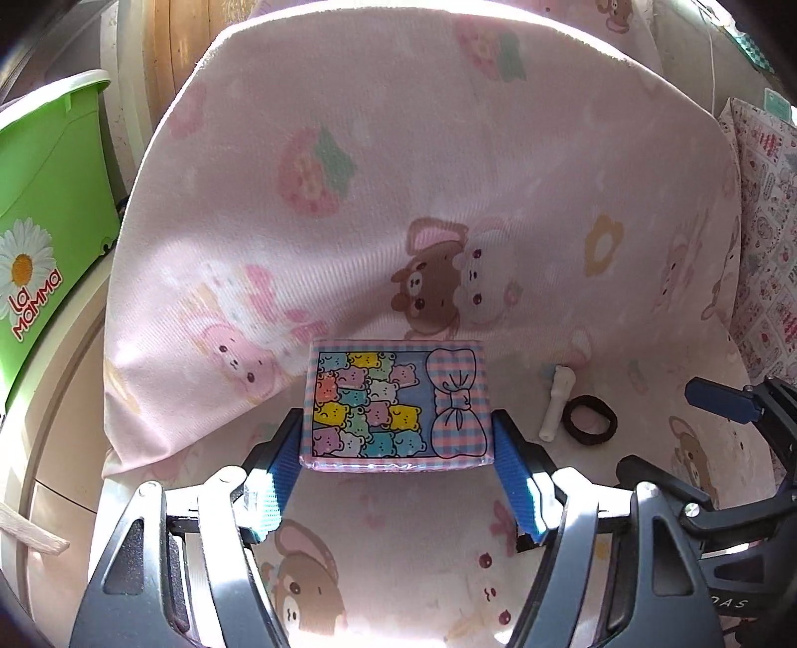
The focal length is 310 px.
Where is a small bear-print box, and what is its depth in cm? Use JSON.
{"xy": [388, 405], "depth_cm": 10.9}
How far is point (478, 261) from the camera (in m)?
0.140
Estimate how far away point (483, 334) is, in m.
0.163
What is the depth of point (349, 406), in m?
0.108
